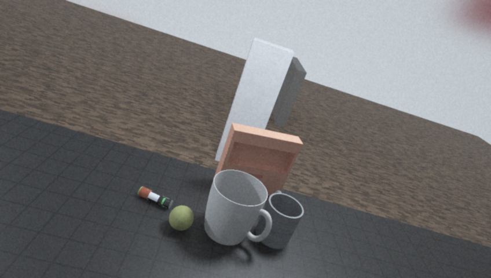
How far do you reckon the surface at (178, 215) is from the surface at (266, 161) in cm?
25.2 centimeters
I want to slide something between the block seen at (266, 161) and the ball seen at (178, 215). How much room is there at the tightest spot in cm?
12.9 centimeters
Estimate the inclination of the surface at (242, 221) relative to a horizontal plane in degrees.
87 degrees
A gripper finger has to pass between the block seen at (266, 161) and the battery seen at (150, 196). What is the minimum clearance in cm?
11.9 centimeters
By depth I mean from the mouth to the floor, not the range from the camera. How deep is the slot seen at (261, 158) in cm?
2.0 centimeters
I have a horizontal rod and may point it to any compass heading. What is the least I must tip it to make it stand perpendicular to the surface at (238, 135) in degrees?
0 degrees
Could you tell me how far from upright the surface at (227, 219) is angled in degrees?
3 degrees
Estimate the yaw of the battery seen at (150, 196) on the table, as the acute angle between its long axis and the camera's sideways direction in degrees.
16 degrees
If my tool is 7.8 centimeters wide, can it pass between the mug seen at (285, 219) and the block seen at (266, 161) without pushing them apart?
no
